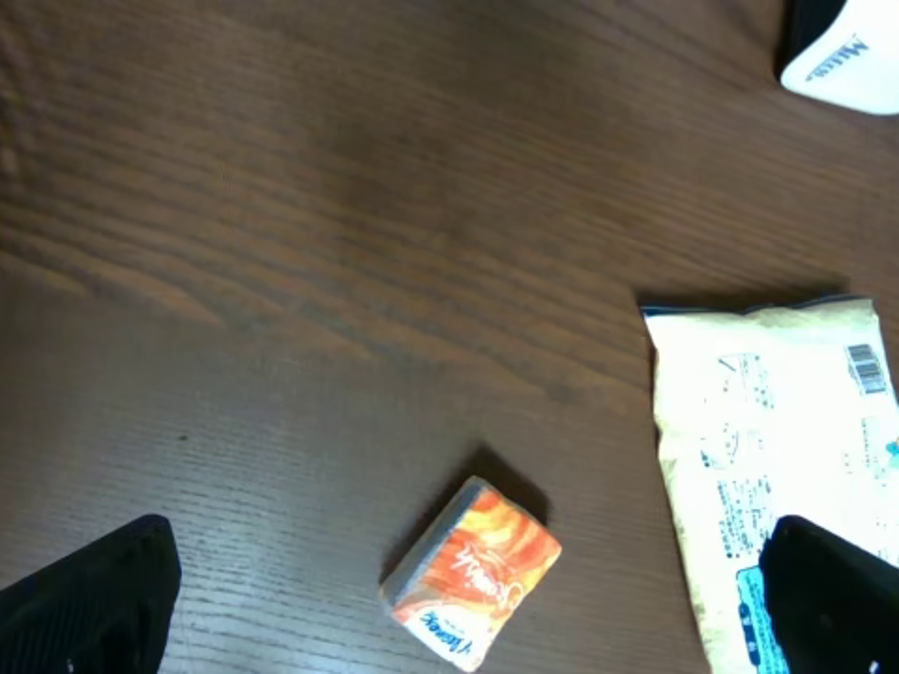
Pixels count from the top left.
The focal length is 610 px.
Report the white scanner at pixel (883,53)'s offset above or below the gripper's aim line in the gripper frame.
2.7 in up
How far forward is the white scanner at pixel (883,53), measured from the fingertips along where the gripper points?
roughly 10.3 in
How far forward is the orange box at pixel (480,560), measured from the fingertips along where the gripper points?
roughly 5.2 in
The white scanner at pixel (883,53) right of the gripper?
yes
